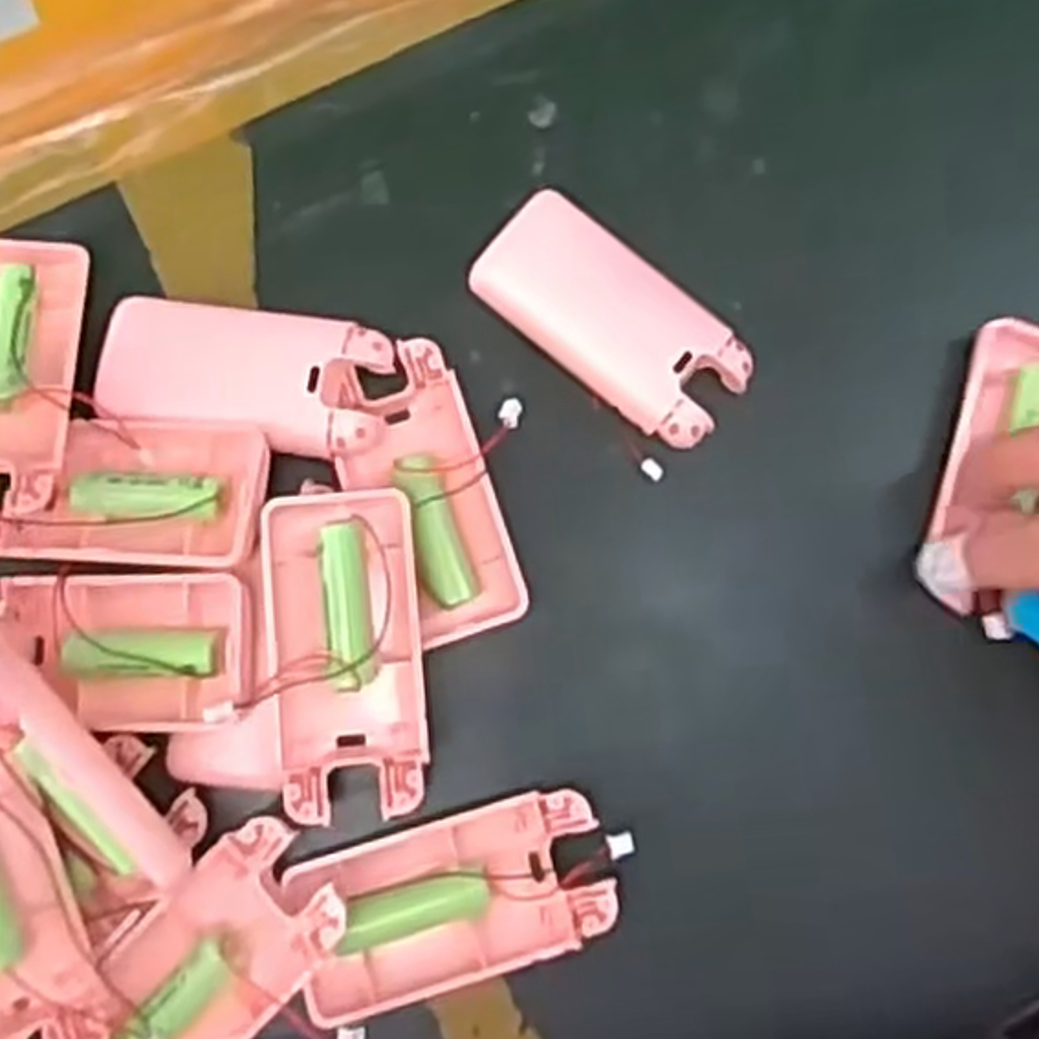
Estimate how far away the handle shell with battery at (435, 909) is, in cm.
37.7
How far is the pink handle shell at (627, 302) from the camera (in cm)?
42.4
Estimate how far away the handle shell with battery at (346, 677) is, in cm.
38.4
